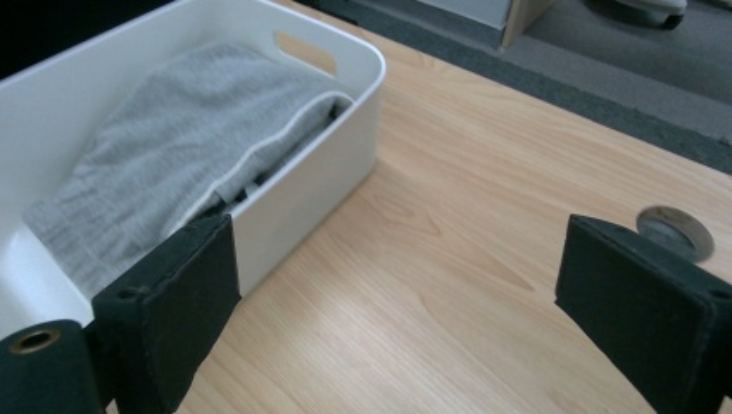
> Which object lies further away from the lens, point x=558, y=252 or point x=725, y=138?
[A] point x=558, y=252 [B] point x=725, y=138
B
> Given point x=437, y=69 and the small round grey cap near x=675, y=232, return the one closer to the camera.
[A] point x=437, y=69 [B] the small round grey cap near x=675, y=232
B
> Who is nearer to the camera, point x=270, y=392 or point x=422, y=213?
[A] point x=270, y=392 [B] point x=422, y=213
A
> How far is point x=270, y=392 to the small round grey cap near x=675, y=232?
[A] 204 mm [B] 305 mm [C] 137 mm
B
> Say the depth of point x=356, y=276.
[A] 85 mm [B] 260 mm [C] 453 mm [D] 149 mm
B
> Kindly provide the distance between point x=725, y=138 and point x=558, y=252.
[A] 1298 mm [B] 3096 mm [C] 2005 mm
A
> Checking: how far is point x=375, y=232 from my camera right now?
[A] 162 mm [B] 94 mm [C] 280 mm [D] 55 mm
C
